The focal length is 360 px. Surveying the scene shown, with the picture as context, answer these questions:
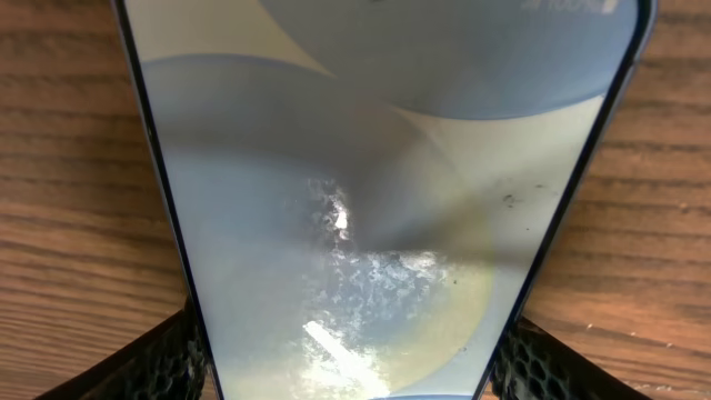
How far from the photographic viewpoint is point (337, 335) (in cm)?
8.6

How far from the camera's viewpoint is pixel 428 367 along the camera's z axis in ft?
0.303

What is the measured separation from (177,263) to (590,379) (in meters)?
0.089

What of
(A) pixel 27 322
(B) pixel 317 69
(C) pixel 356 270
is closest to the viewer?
(B) pixel 317 69

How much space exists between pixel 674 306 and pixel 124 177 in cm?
13.0

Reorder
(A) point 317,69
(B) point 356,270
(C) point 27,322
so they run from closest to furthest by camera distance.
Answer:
(A) point 317,69, (B) point 356,270, (C) point 27,322

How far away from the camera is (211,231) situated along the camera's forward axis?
0.072m

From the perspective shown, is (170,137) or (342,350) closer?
(170,137)

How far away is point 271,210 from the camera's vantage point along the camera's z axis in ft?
0.222

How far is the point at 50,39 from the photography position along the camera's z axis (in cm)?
6.1

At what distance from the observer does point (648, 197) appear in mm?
72

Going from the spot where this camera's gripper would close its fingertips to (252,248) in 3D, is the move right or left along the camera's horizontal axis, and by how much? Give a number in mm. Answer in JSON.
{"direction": "left", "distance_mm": 20}

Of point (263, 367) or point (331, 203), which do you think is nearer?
point (331, 203)

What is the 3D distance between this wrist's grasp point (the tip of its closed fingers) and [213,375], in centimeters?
4.2

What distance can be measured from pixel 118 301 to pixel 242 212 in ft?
0.188

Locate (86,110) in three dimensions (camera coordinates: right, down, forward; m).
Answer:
(-0.051, -0.017, 0.068)

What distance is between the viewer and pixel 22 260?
0.090 metres

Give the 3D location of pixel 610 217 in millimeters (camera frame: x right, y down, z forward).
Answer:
(53, 3, 75)

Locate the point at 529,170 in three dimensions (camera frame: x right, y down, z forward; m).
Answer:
(0.030, -0.005, 0.062)

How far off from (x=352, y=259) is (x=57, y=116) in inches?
2.50

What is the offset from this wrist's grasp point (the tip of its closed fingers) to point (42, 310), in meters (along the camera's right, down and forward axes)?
(-0.087, -0.003, 0.005)

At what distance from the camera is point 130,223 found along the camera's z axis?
0.082 m

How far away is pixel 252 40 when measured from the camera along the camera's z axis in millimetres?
53

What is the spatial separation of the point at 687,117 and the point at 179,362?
0.362ft

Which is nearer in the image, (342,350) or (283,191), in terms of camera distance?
(283,191)

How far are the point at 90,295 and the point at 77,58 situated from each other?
0.212 ft
